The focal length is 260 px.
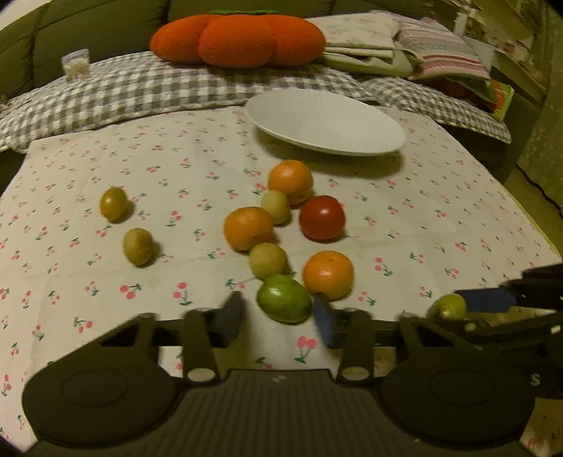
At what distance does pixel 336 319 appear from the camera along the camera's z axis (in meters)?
0.104

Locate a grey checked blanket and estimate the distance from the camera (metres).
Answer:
(123,91), 0.327 metres

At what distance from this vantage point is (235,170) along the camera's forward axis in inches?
10.40

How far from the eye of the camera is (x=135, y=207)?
0.721 feet

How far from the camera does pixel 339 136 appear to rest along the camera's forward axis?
1.105 ft

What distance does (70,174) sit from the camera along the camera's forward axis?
248 mm

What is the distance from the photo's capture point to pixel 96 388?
4.5 cm

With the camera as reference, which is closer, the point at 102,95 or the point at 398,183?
the point at 398,183

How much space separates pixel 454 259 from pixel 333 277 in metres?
0.139

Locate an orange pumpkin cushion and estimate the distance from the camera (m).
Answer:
(239, 39), 0.324 m

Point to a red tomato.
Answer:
(322,218)

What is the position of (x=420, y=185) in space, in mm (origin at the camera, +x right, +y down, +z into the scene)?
(173, -62, 283)

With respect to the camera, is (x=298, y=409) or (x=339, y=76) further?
(x=339, y=76)

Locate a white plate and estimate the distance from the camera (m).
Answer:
[327, 123], 0.356 m

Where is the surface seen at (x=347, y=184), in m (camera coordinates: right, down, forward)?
(0.071, -0.055, 0.263)

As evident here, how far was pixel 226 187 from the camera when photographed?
0.791 ft

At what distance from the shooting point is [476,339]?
100mm

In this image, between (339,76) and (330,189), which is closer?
(330,189)

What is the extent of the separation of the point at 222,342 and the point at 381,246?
16.0 cm

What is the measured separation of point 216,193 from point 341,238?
0.118 meters

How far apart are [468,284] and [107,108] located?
52.7cm
